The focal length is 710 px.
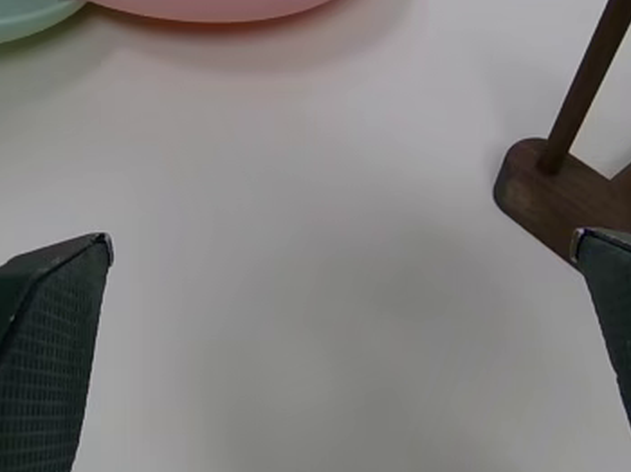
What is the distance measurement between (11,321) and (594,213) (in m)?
0.20

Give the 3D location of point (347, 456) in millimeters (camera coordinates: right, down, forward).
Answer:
(8, 57, 188)

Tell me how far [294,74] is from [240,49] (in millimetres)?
26

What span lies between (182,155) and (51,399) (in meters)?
0.18

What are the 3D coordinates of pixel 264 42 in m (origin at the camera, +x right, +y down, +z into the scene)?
(-0.021, -0.081, 0.292)

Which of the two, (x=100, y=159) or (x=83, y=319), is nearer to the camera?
(x=83, y=319)

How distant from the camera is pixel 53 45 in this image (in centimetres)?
27.3

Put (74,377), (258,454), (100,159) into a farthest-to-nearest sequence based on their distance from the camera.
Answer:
(100,159)
(258,454)
(74,377)

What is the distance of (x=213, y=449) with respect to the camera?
18.7cm

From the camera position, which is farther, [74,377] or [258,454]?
[258,454]

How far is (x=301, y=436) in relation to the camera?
0.19 metres

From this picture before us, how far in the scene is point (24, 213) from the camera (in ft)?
0.75

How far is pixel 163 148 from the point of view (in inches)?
9.92

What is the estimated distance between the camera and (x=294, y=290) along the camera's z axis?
0.22 meters

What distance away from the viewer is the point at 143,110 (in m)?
0.26

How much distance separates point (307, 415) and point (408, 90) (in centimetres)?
14.1

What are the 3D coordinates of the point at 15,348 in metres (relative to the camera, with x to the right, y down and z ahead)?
(-0.030, 0.011, 0.069)

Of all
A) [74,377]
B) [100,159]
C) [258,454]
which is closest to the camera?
[74,377]

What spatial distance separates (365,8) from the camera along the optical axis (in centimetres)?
31.3

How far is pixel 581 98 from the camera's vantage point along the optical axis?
0.750 feet

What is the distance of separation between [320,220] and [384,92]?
0.233 ft

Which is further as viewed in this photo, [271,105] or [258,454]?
[271,105]

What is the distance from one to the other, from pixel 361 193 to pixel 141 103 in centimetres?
9.0
